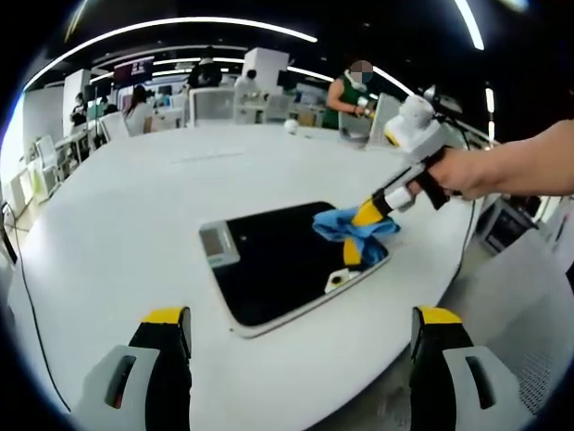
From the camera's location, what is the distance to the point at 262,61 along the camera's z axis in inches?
164.90

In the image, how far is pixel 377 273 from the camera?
0.231m

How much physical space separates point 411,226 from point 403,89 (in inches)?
251.83

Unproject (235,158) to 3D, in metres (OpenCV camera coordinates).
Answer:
(-0.145, -0.161, 0.524)

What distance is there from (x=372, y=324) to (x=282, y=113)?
3252 mm

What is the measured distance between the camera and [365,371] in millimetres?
125

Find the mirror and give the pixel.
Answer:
(283,266)

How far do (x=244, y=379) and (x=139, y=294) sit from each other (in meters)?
0.139

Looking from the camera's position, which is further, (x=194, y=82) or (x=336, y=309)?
(x=194, y=82)

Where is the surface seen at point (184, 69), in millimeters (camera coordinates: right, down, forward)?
(-3023, -4233, 3967)

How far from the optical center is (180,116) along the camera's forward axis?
2214 millimetres

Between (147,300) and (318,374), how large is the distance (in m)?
0.178

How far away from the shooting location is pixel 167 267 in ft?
0.632

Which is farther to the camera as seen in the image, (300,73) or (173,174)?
(300,73)

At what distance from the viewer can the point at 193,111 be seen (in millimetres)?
1448

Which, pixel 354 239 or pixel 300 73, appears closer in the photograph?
pixel 354 239

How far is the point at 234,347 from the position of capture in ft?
0.449

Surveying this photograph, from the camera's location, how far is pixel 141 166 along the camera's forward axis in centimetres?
42.3

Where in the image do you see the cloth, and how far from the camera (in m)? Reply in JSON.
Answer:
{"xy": [356, 232], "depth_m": 0.279}
